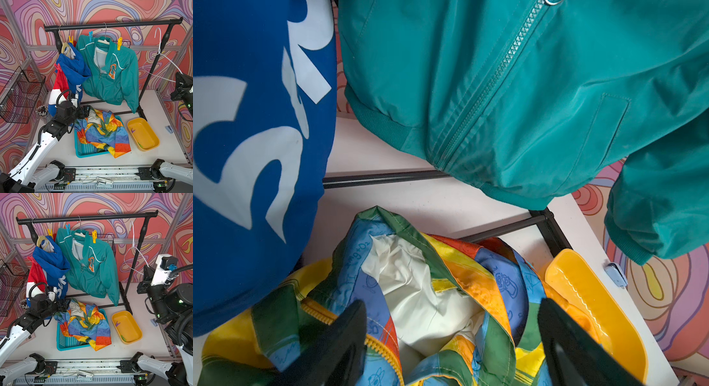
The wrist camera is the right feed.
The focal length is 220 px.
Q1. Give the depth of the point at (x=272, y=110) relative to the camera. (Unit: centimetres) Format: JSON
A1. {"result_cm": 12.4}

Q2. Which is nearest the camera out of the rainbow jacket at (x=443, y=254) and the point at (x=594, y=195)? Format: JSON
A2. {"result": "rainbow jacket at (x=443, y=254)"}

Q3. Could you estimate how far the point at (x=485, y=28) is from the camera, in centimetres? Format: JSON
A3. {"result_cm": 16.7}

